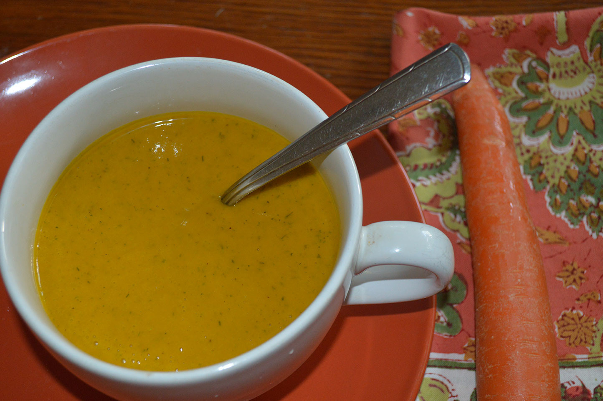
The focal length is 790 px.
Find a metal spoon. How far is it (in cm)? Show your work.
Pixel: (365, 115)
Opposite edges: (222, 197), (467, 56)
Size in the image = sqrt((467 - 222)^2 + (197 - 56)^2) = 283 px
Real size: about 8.6 cm
Depth = focal length * real size / size in the image = 790 * 8.6 / 283 = 24.0 cm
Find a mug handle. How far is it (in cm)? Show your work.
Pixel: (400, 263)
Opposite edges: (352, 279), (451, 245)
Size in the image = sqrt((451 - 352)^2 + (279 - 245)^2) = 105 px
Real size: about 3.3 cm
Depth = focal length * real size / size in the image = 790 * 3.3 / 105 = 24.8 cm
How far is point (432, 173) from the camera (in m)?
0.348
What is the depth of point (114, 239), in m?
0.274
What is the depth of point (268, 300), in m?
0.266
